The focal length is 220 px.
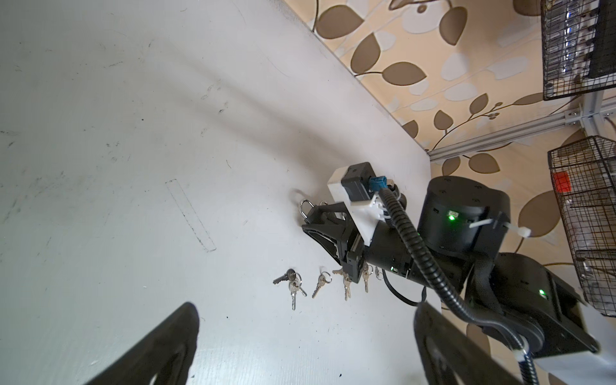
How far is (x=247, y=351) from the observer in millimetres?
269

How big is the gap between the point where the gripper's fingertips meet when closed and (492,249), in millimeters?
203

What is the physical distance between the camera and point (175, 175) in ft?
0.81

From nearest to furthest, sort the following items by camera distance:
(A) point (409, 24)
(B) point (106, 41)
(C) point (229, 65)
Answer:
(B) point (106, 41) < (C) point (229, 65) < (A) point (409, 24)

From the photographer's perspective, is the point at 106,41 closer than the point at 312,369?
Yes

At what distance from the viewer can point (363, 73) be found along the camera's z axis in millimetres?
589

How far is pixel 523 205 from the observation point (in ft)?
2.20

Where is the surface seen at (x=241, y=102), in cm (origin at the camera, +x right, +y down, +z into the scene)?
(-9.9, -12.5, 31.9)

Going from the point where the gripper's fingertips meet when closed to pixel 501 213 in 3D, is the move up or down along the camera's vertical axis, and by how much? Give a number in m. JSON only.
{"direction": "up", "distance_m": 0.034}

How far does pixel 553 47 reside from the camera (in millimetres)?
325

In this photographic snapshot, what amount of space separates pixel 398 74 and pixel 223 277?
61.7 cm

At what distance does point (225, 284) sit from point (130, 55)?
10.45 inches

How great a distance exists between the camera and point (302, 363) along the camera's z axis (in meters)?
0.32

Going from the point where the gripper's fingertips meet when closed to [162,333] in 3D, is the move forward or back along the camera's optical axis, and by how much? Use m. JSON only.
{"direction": "back", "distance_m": 0.021}

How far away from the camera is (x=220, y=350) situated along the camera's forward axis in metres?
0.25

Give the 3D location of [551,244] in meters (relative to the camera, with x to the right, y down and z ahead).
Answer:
(0.692, 0.138, 0.606)

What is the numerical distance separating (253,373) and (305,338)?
89mm

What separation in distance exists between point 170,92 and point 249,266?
0.738ft

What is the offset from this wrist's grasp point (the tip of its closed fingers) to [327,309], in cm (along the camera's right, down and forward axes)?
(3.5, 13.7, 27.3)

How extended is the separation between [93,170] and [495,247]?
1.251 feet

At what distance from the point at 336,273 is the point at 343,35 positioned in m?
0.49

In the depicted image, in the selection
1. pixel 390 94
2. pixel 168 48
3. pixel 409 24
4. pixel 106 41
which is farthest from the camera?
pixel 390 94

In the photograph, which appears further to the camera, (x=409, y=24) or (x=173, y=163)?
(x=409, y=24)

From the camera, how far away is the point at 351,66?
57.3 centimetres

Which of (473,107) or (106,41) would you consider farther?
(473,107)

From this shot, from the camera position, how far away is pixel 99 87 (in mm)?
214

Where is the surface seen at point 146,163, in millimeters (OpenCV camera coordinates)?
(-173, -28, 229)
